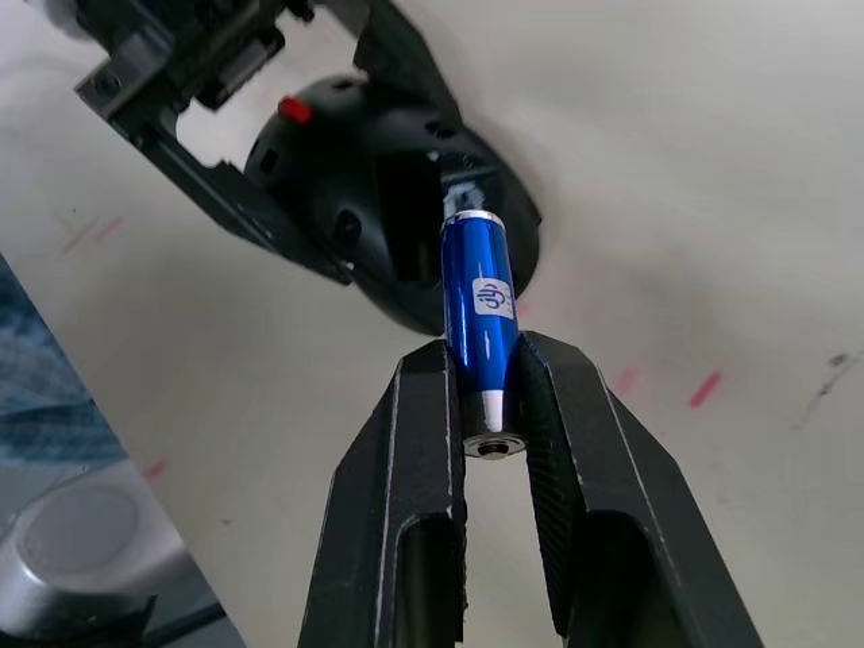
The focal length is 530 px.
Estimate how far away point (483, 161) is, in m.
0.153
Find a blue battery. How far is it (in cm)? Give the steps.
Pixel: (481, 323)
Opposite edges: (447, 337), (517, 330)
Size in the image = √((517 − 447)² + (337 − 330)²) = 70 px
True size ≈ 1.3 cm
Distance = focal length × true size ÷ size in the image = 530 × 1.3 ÷ 70 = 9.8 cm
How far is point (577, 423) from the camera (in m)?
0.068
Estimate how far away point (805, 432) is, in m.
0.129
